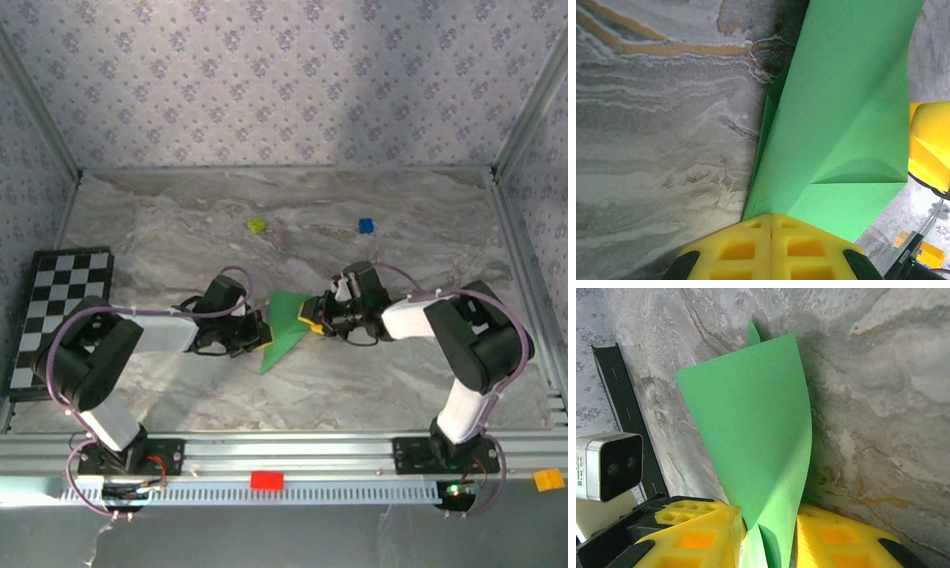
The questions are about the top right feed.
[INFO] Cam view up-or-down from the tool axis for the paper near (839,117): Up
[INFO] gripper lateral delta to the paper near (839,117): 30 millimetres right
[INFO] jaw tips to the paper near (839,117) forward along the tool axis: 26 millimetres
